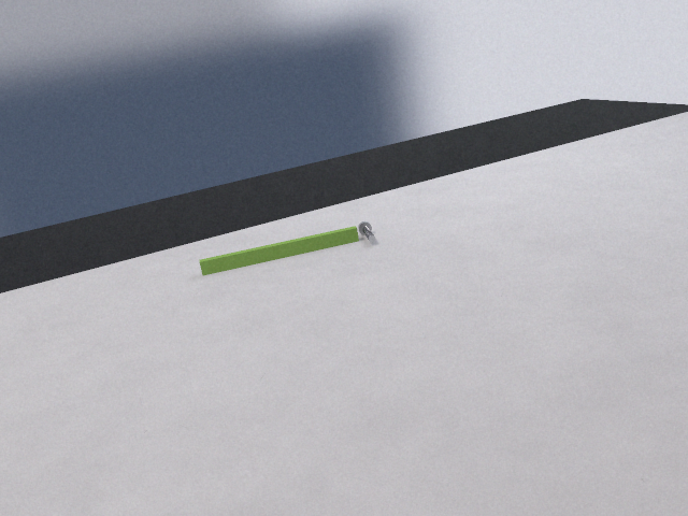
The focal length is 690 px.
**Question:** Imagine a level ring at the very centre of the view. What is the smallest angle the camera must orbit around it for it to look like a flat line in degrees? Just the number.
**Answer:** 19

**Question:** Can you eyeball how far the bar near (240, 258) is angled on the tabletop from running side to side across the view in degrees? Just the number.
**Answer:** 14

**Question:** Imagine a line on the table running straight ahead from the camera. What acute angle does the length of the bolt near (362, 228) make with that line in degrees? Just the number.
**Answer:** 6

